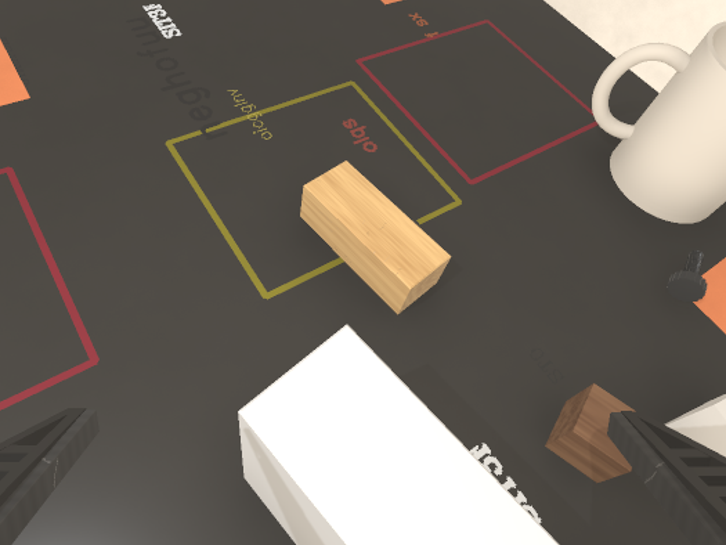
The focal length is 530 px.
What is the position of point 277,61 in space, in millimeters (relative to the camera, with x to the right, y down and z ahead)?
(-61, -150, 371)

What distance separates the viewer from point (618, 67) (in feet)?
1.05

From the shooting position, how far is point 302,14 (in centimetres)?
40.4

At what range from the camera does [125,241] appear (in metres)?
0.28

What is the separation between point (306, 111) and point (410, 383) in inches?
7.60

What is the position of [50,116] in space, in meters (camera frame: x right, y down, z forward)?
(-0.188, -0.093, 0.311)

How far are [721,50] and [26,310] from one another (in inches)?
16.25

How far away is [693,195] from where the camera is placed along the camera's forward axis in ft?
1.08

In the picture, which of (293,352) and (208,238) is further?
(208,238)

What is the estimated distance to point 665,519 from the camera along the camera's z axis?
0.823ft

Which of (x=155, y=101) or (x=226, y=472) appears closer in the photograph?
(x=226, y=472)

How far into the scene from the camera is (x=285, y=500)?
0.565ft

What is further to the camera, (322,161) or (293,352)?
(322,161)

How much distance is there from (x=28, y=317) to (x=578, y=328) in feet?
0.92

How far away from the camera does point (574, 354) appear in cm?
28.8

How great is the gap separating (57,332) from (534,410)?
0.761ft

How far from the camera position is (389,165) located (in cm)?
33.7
